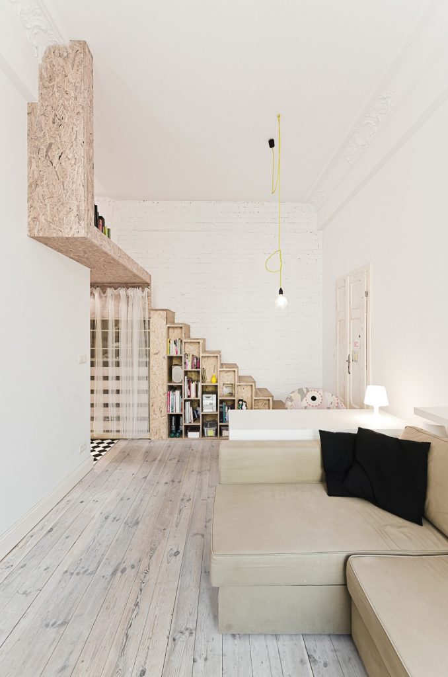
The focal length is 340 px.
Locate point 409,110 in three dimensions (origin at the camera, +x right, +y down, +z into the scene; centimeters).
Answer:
(136, -168, 248)

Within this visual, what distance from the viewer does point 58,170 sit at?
236cm

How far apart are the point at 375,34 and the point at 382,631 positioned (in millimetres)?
3179

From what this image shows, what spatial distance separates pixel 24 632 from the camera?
1.55m

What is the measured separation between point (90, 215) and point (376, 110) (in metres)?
2.53

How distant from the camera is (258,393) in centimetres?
464

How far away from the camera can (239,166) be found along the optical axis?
394 centimetres

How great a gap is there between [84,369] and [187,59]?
278cm

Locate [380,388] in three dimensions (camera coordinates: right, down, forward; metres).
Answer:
(1.19, 0.38, 2.56)

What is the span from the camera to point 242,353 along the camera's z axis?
4984 millimetres

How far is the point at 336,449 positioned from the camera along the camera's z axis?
209cm

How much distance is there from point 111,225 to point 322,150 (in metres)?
3.07

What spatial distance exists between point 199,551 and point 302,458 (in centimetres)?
88

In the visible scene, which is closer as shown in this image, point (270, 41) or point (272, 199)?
point (270, 41)

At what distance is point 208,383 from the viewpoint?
4520mm

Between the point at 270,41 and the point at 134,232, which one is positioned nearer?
the point at 270,41

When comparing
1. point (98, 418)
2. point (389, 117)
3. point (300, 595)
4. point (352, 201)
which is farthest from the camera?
point (98, 418)

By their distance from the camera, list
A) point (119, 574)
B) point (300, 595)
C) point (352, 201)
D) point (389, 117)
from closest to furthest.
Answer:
point (300, 595) < point (119, 574) < point (389, 117) < point (352, 201)

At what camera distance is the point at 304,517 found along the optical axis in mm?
1694

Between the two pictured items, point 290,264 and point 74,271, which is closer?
point 74,271

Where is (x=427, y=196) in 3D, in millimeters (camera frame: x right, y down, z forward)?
(1431, -1003, 2373)

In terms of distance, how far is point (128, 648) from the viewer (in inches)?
57.4

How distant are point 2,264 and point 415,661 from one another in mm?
2659
